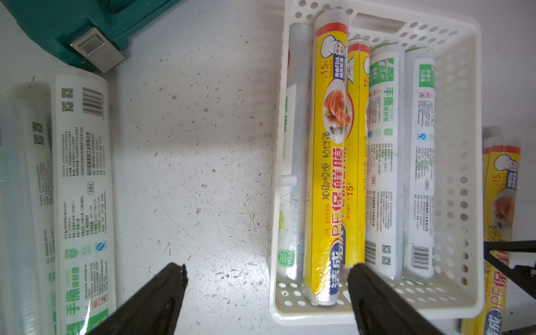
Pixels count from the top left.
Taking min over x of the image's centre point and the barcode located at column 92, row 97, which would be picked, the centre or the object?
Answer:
The object.
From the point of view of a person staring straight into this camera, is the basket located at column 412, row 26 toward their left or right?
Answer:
Left.
